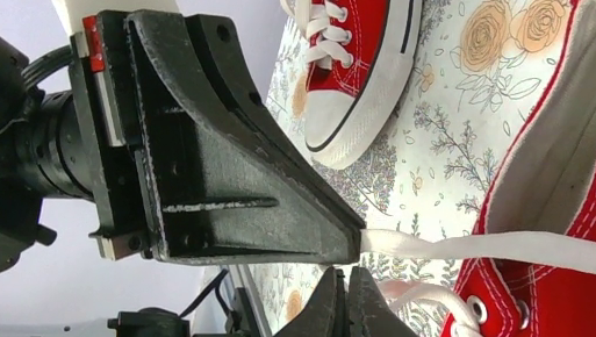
Estimate depth: the surface at (580, 262). Use meters. Use a full sentence. Answer: From the look of it, the surface at (580, 262) is 0.130 m from the camera.
Estimate depth: the surface at (433, 236). Use meters. Use a full sentence. Answer: From the look of it, the surface at (433, 236) is 0.286 m from the camera.
Estimate depth: the surface at (56, 207). Use meters. Use a full sentence. Answer: From the look of it, the surface at (56, 207) is 0.749 m from the camera.
Estimate depth: the surface at (316, 33). Use meters. Use a full sentence. Answer: From the look of it, the surface at (316, 33) is 0.367 m from the camera.
Estimate depth: the surface at (517, 293). Use meters. Use a full sentence. Answer: From the look of it, the surface at (517, 293) is 0.158 m from the camera.
Estimate depth: the surface at (266, 296). Use meters. Use a full sentence. Answer: From the look of it, the surface at (266, 296) is 0.554 m from the camera.
Distance of the surface at (43, 108) from the lens? Use meters. Use a full sentence. Answer: Along the camera's viewing axis, the surface at (43, 108) is 0.252 m out.
